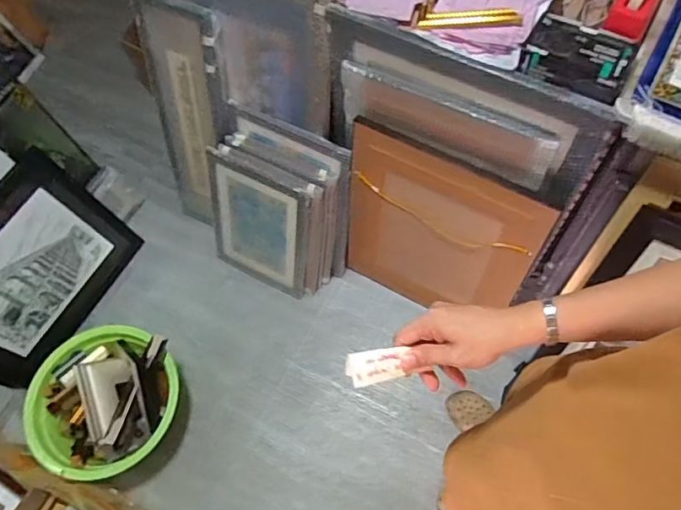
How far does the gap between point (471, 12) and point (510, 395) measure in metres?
0.754

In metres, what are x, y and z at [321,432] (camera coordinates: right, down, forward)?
(-0.052, 0.500, 1.372)

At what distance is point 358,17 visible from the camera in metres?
1.047

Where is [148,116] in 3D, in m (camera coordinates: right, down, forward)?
(-0.767, -0.553, 2.138)

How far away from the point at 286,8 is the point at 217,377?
988 millimetres

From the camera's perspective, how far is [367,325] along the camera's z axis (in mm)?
1539

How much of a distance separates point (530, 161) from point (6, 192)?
131.0 centimetres

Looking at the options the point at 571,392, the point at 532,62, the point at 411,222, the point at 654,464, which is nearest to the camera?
the point at 654,464

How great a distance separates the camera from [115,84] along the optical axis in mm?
2125

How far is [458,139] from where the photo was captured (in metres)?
1.101

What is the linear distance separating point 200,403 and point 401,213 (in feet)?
2.640

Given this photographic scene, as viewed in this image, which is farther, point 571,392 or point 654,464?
point 571,392

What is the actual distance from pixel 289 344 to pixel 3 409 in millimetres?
878

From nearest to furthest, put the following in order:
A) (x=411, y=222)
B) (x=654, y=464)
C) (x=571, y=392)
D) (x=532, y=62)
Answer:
(x=654, y=464), (x=571, y=392), (x=532, y=62), (x=411, y=222)

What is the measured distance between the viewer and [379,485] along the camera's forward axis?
1300 millimetres

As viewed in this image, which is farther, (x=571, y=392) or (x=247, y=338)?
(x=247, y=338)

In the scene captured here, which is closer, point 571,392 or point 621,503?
point 621,503

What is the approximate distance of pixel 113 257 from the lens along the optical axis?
161.9 cm

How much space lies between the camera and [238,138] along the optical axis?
141.2 centimetres

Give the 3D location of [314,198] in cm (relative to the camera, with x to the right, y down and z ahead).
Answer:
(-6.4, -14.5, 133.4)

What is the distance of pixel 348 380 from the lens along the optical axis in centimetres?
142.9

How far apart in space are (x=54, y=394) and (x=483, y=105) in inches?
51.04

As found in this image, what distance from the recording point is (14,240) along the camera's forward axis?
1.420 m
